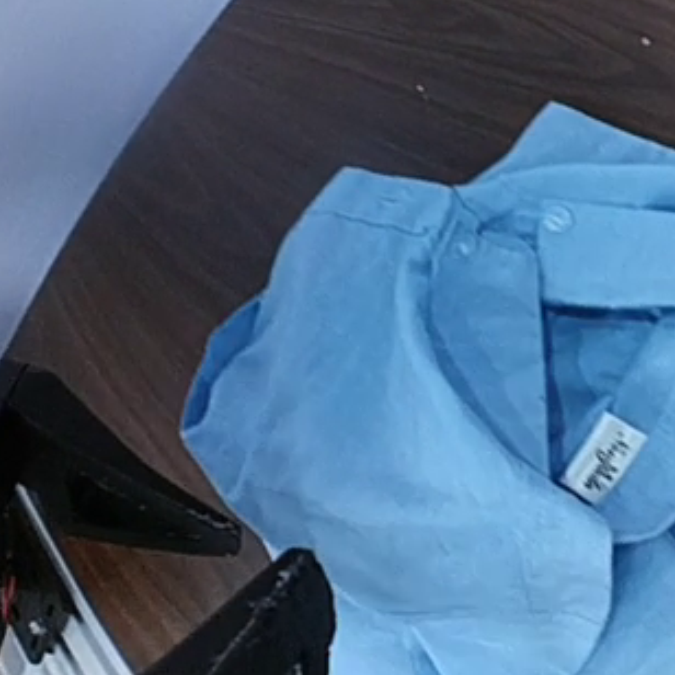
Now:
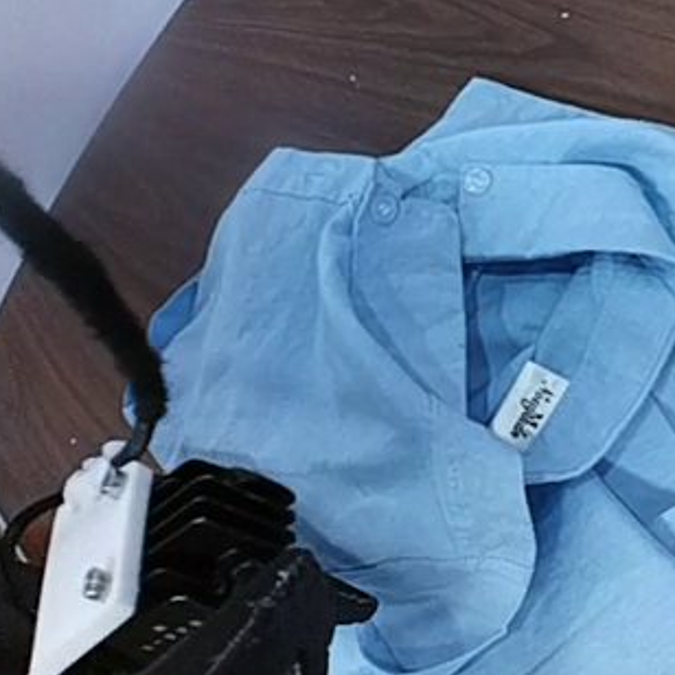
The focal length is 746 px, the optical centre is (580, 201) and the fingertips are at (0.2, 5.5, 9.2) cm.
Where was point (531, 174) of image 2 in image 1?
[615, 217]
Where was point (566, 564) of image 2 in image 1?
[631, 615]
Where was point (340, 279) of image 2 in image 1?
[419, 321]
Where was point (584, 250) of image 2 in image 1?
[669, 305]
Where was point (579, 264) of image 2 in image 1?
[662, 316]
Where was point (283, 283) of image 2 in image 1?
[355, 317]
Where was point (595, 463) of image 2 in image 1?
[671, 523]
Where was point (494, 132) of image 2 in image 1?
[577, 170]
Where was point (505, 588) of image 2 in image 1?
[573, 642]
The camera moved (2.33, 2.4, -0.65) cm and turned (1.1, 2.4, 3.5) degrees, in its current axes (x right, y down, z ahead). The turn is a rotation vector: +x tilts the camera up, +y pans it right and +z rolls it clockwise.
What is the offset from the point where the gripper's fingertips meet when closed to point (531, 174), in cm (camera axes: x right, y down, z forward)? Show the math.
Same point in image 1: (615, 217)
Lens distortion: small
Without the rotation = (615, 217) rotated by (-1.1, -2.4, -3.5) degrees = (585, 230)
Shift in y = 230 − 174 = 56 px
Pixels from centre = 230 − 201 = 29 px
Depth = (focal length × move down − pixels from centre × move ahead) / shift = (746 × 2.4 − 29 × (-0.65)) / 56 = (1790.4 − (-18.85)) / 56 = 1809.25 / 56 = 32.3 cm
Right of the camera = (x − centre x) × depth / focal length = (531 − 580) × 32.3 / 746 = -2.1 cm
Down from the camera = (y − centre y) × depth / focal length = (174 − 201) × 32.3 / 746 = -1.2 cm
From the fingertips = (right, down, depth) − fingertips = (-2.1, -1.2, 32.3) − (0.2, 5.5, 9.2) = (-2.3, -6.7, 23.1) cm
Between the fingers? no
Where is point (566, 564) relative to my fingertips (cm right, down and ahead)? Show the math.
Same point in image 1: (631, 615)
Lens distortion: too large to triangulate
Depth ≈ 24.7 cm
Right of the camera ≈ -0.5 cm
Down from the camera ≈ 13.1 cm
From the fingertips = (right, down, depth) − fingertips = (-0.5, 13.1, 24.7) − (0.2, 5.5, 9.2) = (-0.7, 7.6, 15.5) cm
Between the fingers? no
